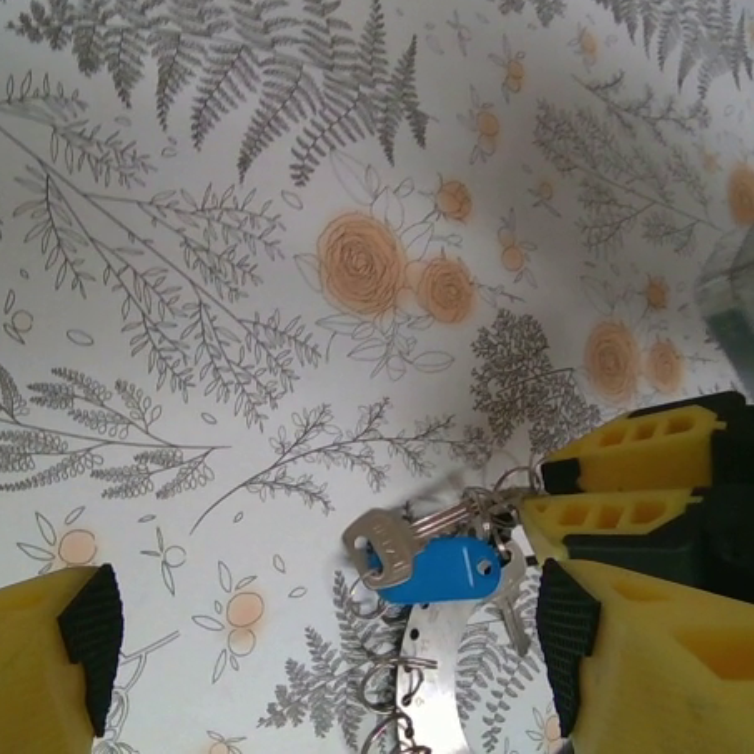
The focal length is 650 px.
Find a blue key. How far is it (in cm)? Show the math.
Pixel: (456, 570)
Edges: (436, 538), (442, 601)
Size in the image = √((442 - 436)² + (601 - 538)²) = 63 px
Actual size ≈ 2.1 cm
Depth = focal length · actual size / size in the image = 650 · 2.1 / 63 = 21.7 cm
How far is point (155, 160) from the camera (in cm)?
21.2
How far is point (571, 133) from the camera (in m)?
0.318
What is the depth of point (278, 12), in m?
0.241
